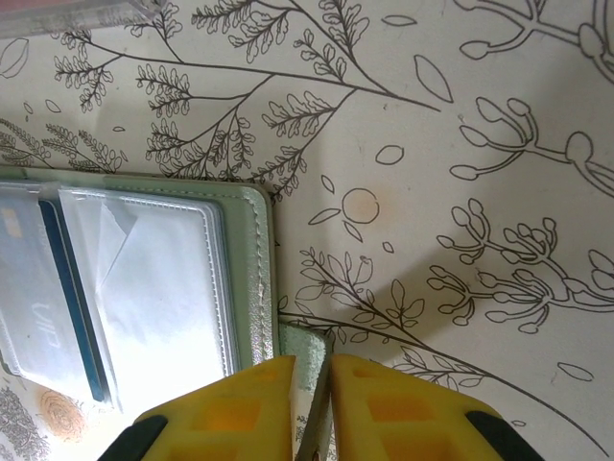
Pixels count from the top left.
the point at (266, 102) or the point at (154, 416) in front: The point at (154, 416).
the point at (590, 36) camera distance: 6.2 centimeters.
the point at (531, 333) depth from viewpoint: 8.2 centimeters.
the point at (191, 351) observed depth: 11.9 centimeters.
